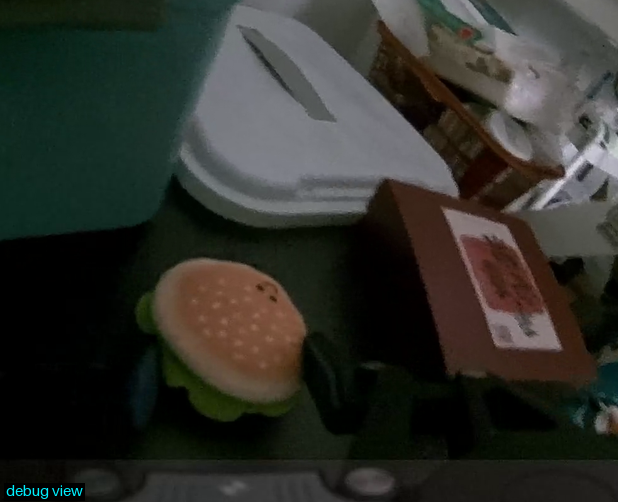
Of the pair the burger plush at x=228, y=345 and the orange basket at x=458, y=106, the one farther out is the orange basket.
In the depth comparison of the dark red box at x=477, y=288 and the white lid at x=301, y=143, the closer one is the dark red box.
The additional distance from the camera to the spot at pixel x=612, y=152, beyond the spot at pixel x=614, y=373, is 9.1 inches.
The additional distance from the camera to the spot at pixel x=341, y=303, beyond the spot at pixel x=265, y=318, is 3.2 inches.
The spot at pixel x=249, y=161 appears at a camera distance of 8.5 inches.
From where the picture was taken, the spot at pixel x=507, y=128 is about 13.5 inches away.
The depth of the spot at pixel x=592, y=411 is 11.8 inches.
